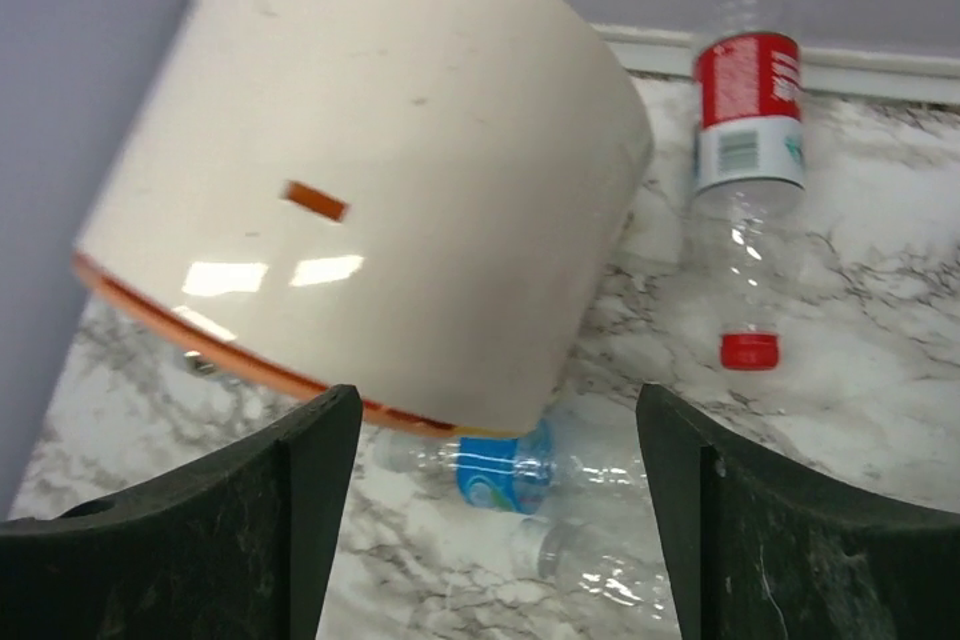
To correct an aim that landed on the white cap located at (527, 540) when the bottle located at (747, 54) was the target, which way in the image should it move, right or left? right
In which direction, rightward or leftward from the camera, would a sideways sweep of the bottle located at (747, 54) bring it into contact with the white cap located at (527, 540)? leftward
